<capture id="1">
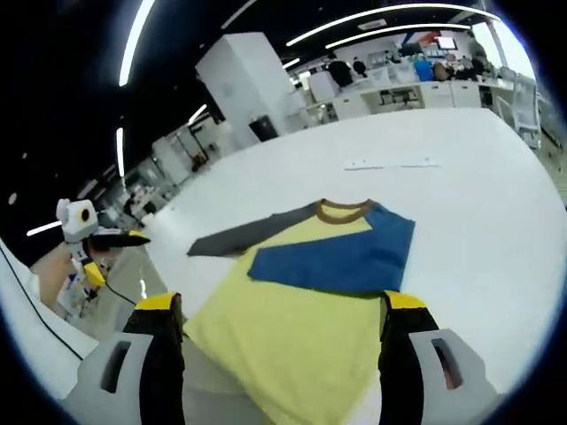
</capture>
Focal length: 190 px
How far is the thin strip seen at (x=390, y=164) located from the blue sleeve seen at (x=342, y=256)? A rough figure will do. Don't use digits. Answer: thirty-two centimetres
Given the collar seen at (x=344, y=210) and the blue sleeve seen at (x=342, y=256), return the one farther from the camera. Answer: the collar
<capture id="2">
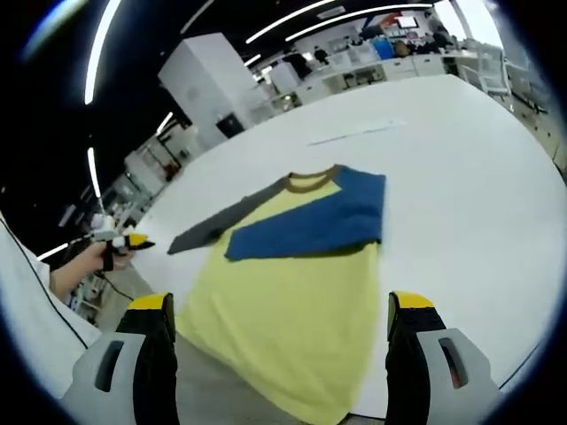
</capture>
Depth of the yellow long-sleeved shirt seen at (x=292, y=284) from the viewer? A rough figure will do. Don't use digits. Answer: twenty-six centimetres
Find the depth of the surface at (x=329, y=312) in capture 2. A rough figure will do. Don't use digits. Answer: twenty centimetres
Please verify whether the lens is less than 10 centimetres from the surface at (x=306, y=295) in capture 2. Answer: nope
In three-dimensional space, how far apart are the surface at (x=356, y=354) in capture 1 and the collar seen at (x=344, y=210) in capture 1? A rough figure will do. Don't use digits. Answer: twenty-nine centimetres
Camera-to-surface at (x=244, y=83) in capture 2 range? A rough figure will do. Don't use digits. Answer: two hundred sixty-six centimetres
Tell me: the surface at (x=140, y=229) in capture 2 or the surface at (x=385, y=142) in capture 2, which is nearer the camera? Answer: the surface at (x=385, y=142) in capture 2
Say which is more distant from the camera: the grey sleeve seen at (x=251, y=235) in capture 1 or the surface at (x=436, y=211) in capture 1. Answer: the grey sleeve seen at (x=251, y=235) in capture 1
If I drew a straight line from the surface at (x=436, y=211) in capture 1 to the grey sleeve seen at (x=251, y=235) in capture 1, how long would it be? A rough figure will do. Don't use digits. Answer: forty-four centimetres
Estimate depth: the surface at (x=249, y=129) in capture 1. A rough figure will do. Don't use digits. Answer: three hundred five centimetres
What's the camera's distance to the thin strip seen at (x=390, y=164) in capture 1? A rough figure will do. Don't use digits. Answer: forty-five centimetres
